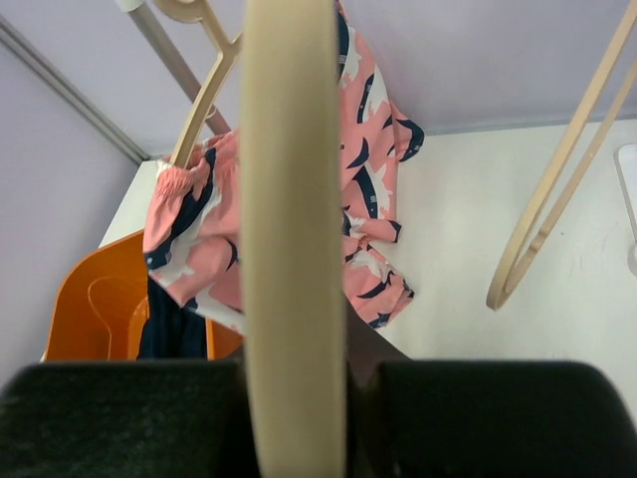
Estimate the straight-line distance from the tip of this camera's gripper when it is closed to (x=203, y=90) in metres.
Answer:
0.276

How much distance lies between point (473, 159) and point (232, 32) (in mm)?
463

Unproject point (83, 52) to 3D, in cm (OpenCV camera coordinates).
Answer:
(-46.9, -37.4, 75.5)

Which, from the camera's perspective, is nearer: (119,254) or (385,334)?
(385,334)

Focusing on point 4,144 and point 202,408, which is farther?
point 4,144

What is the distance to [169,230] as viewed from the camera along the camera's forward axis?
32.8 cm

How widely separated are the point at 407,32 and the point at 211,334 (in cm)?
51.8

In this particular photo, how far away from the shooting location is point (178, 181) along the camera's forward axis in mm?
318

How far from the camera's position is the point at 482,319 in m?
0.542

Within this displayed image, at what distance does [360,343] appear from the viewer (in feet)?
0.294

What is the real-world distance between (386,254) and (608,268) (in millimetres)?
306

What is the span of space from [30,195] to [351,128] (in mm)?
685

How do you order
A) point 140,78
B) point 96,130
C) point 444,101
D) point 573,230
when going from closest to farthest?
point 573,230
point 444,101
point 140,78
point 96,130

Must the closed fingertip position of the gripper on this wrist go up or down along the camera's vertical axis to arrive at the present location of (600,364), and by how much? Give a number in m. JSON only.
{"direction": "down", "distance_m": 0.129}

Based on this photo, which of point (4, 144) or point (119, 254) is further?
point (4, 144)

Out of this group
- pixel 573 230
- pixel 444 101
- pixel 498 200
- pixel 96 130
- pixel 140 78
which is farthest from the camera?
pixel 96 130

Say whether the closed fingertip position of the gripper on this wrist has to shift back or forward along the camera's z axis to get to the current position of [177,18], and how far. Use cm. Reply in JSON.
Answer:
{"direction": "forward", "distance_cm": 16.9}

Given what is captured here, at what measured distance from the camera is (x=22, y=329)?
2.587 feet

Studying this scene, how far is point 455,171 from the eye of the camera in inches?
26.61

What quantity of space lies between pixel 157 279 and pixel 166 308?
28.0 cm

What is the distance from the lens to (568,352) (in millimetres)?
488

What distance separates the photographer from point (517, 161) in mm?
645

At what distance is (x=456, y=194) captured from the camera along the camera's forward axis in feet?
2.140

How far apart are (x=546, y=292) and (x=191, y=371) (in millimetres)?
593

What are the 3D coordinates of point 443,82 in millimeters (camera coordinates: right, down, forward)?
(203, -270, 650)

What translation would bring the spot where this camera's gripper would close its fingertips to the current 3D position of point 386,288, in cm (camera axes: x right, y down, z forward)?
(9.9, 4.9, 44.3)

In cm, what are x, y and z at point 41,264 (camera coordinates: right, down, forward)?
(-59.8, 4.5, 81.9)
